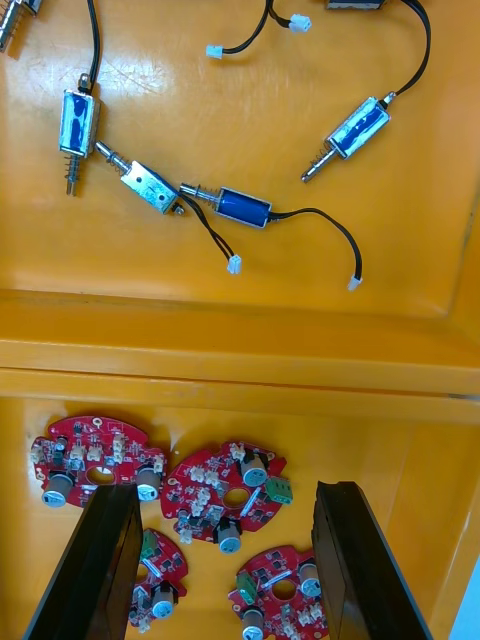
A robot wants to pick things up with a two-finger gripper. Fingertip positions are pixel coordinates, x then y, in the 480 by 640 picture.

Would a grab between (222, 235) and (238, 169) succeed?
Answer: Yes

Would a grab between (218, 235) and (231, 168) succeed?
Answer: Yes

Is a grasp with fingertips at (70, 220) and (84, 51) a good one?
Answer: Yes

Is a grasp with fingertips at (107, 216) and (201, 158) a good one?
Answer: Yes

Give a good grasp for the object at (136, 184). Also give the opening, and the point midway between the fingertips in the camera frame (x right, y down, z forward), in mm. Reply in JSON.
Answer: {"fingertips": [[54, 122], [192, 195]], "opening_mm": 83, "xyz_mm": [-58, -83, 217]}

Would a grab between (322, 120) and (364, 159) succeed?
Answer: Yes

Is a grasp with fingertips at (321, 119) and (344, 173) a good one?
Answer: Yes

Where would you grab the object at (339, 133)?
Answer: [[322, 112], [365, 165]]

